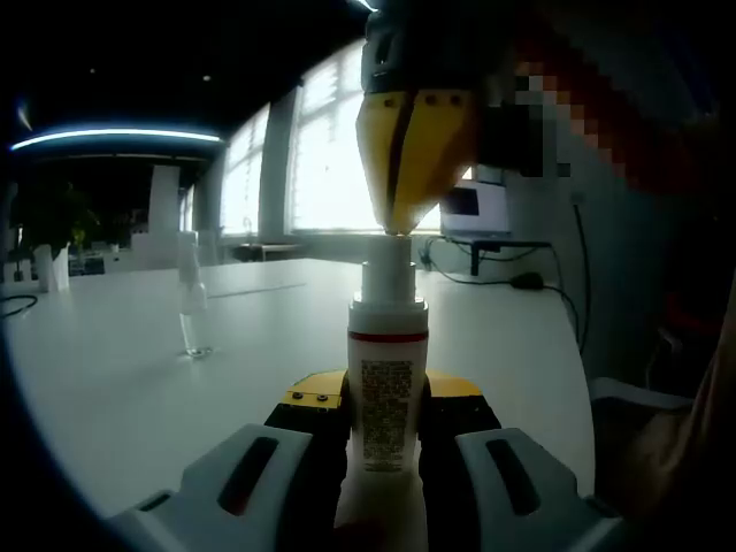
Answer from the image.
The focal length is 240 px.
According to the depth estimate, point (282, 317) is 326 millimetres from the camera.
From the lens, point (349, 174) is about 1863 millimetres away.
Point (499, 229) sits 965 millimetres from the camera.
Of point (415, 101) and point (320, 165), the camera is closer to point (415, 101).
